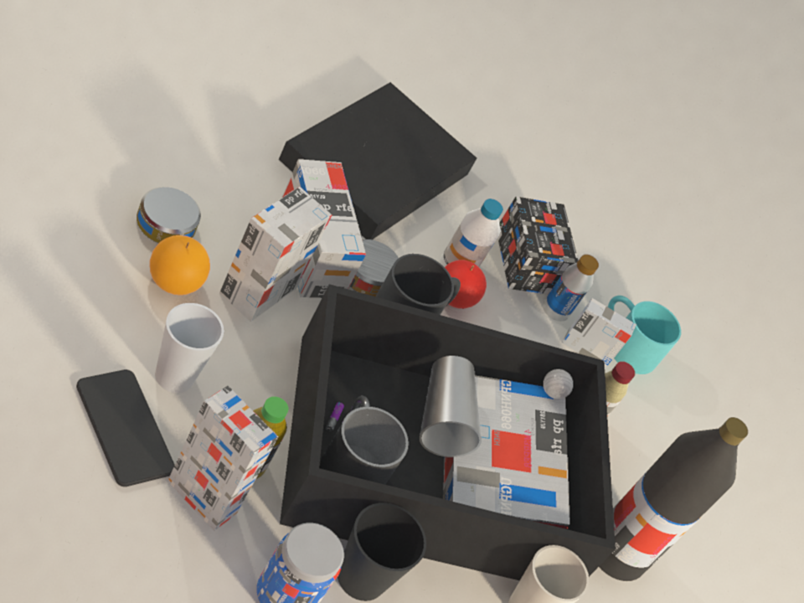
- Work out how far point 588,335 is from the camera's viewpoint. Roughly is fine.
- 7ft
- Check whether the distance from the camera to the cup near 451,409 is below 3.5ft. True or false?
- false
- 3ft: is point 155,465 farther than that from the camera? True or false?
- true
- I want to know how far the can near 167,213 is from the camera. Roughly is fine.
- 6ft
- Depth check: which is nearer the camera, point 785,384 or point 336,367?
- point 336,367
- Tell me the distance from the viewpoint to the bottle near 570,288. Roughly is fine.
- 7ft
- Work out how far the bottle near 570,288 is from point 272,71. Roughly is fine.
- 2ft
